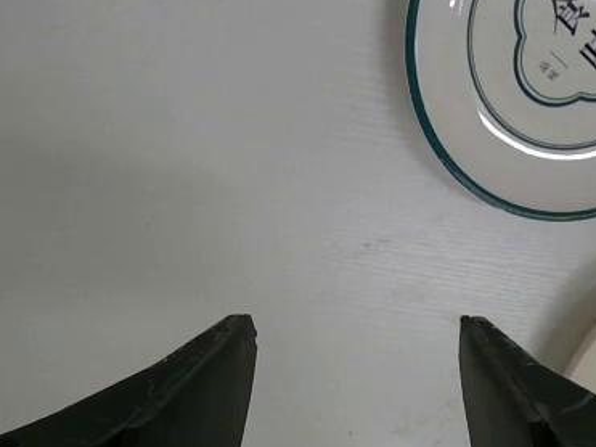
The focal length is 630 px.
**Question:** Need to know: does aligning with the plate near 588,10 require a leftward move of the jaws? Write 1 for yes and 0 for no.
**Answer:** 0

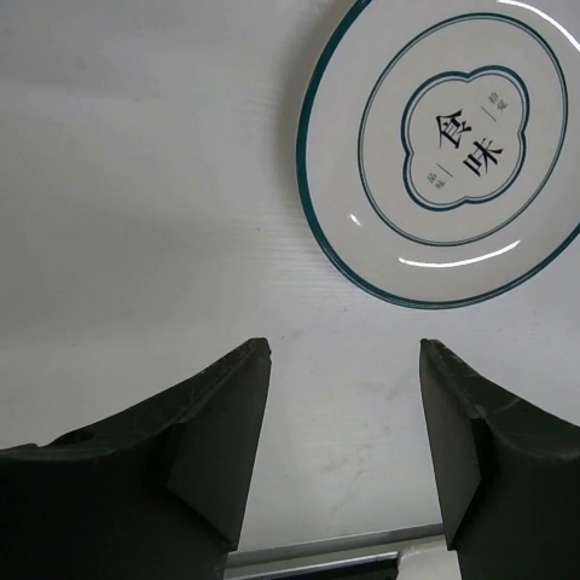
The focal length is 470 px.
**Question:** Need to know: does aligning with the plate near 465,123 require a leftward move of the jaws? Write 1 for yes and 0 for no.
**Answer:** 0

